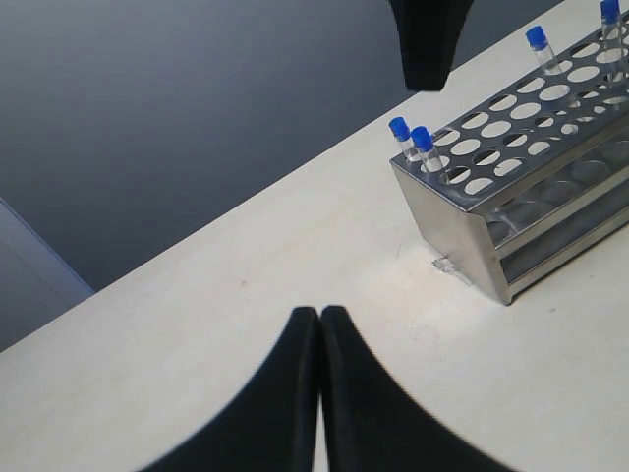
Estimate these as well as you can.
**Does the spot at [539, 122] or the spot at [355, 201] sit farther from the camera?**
the spot at [355, 201]

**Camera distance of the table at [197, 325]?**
roughly 51.8 cm

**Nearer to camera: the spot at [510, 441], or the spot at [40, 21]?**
the spot at [510, 441]

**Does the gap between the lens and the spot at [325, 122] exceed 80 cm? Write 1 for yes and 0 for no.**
1

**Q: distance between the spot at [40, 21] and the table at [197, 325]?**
roughly 70.5 cm

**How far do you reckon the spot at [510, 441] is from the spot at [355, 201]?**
roughly 33.2 cm

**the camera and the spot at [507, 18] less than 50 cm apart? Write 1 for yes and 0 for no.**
0

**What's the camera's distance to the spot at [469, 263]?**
roughly 36.0 cm

